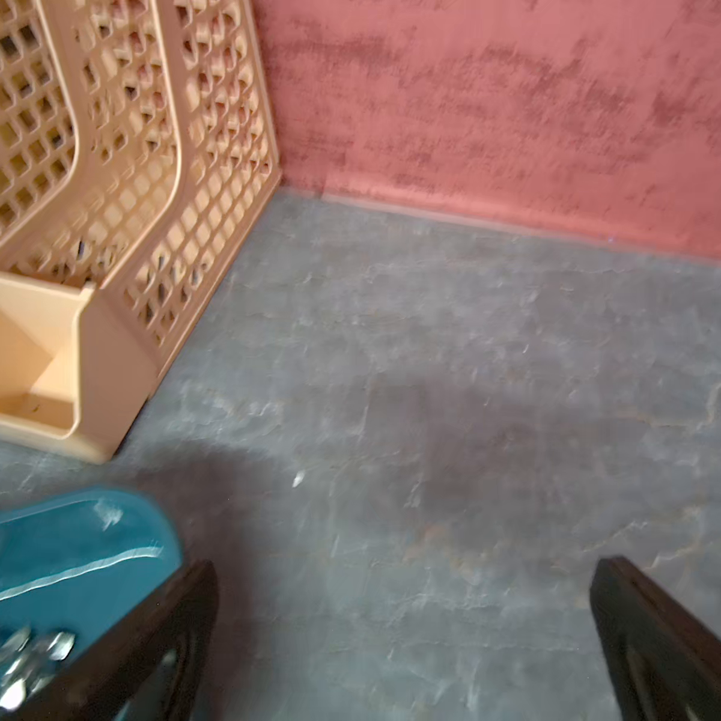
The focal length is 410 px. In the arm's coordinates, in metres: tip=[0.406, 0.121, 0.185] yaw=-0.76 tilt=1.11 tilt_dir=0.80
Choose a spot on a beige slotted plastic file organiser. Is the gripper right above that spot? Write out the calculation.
Beige slotted plastic file organiser: at (19, 301)
Going straight down, the gripper lands at: (392, 642)
Error right in the picture ≈ -0.234 m
Error up in the picture ≈ 0.153 m
Picture right, in the arm's axes = (cos(yaw), sin(yaw)) = (cos(-0.76), sin(-0.76)) = (0.725, -0.689)
Picture up, in the arm's axes = (-sin(yaw), cos(yaw)) = (0.689, 0.725)
Move = error right × picture right + error up × picture up = -0.234 × (0.725, -0.689) + 0.153 × (0.689, 0.725) = (-0.064, 0.272) m
New position = tip + move = (0.406, 0.121) + (-0.064, 0.272) = (0.342, 0.393) m
Distance to move = √((-0.064)² + 0.272²) = 0.279 m
Lined up (within 0.02 m)? 0.279 ≥ 0.02, so no
